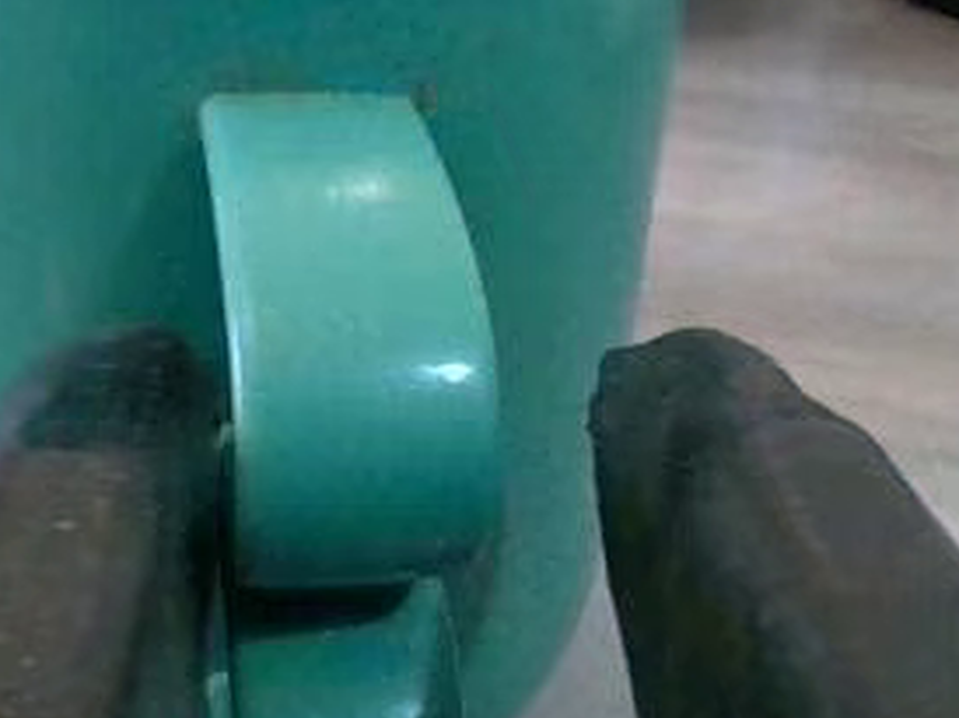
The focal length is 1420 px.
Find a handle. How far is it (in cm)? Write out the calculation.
Position in the image: (362, 355)
Endpoints: (233, 497), (499, 494)
Size in pixels = sqrt((499 - 233)^2 + (497 - 494)^2) = 266 px
Actual size ≈ 1.6 cm
Distance = focal length * actual size / size in pixels = 1420 * 1.6 / 266 = 8.5 cm
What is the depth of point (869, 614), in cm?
6.4
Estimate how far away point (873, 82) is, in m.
0.400
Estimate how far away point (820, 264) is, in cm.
28.3
